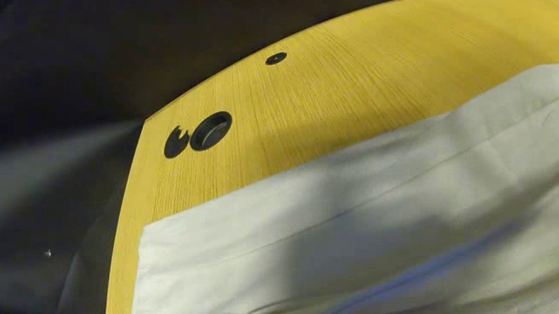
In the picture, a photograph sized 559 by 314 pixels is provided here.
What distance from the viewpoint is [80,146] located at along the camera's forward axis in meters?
0.341

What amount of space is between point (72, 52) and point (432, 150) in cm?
36.7

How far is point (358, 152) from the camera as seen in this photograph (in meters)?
0.166

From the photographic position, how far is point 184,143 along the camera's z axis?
286 millimetres

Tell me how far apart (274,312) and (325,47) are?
0.288 m

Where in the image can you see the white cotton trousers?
(424,229)

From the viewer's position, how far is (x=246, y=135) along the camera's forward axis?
244 millimetres

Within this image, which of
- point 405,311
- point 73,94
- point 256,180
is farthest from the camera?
point 73,94

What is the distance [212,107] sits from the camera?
1.000 ft

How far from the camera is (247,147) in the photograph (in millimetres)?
233

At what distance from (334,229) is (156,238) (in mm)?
149

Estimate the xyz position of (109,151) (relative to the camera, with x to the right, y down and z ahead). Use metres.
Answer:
(-0.265, -0.019, 0.369)

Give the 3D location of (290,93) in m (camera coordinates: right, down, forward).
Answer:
(0.012, -0.070, 0.255)

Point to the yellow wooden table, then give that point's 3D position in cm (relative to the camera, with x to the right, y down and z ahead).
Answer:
(348, 84), at (6.1, -7.3, 22.6)

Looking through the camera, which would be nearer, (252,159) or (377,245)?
(377,245)

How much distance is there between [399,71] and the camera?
0.209 m

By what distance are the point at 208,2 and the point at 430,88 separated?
24.5 centimetres

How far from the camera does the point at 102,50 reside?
25.4cm

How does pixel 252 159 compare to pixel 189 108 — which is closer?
pixel 252 159
